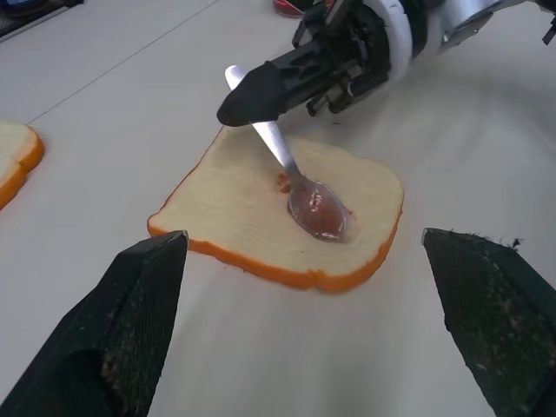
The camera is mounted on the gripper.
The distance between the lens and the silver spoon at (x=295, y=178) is 20.8 centimeters.
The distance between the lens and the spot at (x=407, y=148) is 25.7 centimeters.
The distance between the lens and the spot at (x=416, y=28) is 20.2 centimeters.
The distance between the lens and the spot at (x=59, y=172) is 25.3 centimeters.
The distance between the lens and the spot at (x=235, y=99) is 19.4 centimeters.
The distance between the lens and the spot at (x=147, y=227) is 21.3 centimeters.
